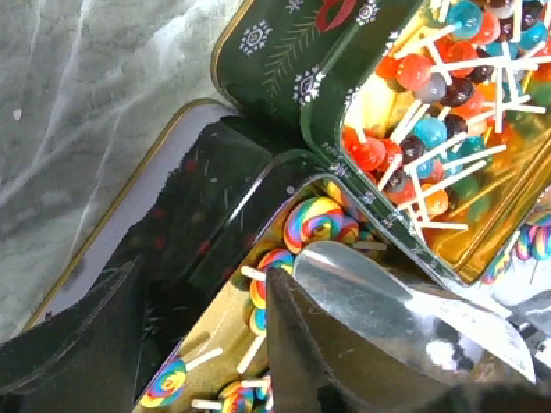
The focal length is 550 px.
The estimated depth of the spot at 420,91 from the camera is 23.2cm.
Straight-line distance, the spot at 487,70 to the spot at 530,191: 6.4cm.
The camera's distance to the spot at 342,383 comes out to 7.2cm.
From the camera's viewpoint, the closer of the spot at 526,280 and the spot at 530,191 is the spot at 530,191.
The camera is separated from the spot at 298,168 by 14.9cm.
The camera is separated from the spot at 504,93 by 26.7cm.
The estimated depth of the spot at 487,70 from the camera is 25.4cm.
